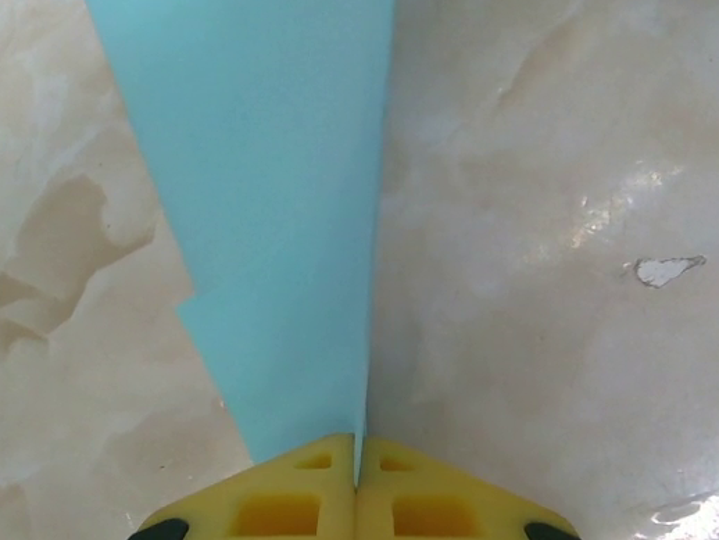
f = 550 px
What distance is the paper @ column 264, row 179 from the camera at?
Options: 6.2 centimeters | 21.7 centimeters | 40.4 centimeters | 11.6 centimeters
=> 11.6 centimeters
What distance is point column 718, row 49 from the camera at?
Options: 10.4 centimeters | 21.6 centimeters | 45.1 centimeters | 94.0 centimeters
=> 10.4 centimeters
What distance is point column 176, row 353 from the camera at?
Options: 19.7 centimeters | 11.8 centimeters
=> 11.8 centimeters
What distance is point column 300, row 100 from the camera at?
Options: 6.2 centimeters | 1.7 centimeters | 3.3 centimeters | 11.6 centimeters
=> 11.6 centimeters
